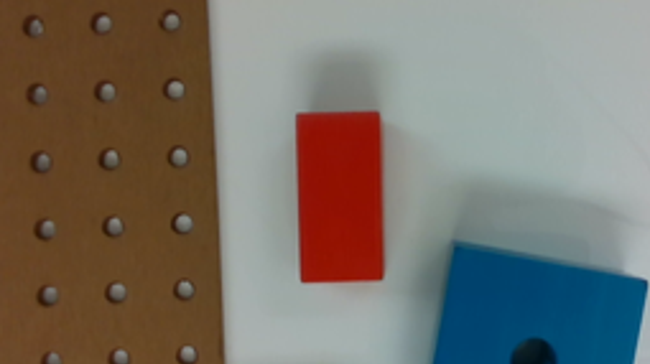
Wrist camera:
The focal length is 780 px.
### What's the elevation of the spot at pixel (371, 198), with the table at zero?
It's 28 millimetres up.

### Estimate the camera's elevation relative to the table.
It's 295 millimetres up.

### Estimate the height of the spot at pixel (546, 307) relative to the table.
It's 28 millimetres up.

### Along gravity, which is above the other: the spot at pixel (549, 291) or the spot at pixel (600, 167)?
It's the spot at pixel (549, 291).

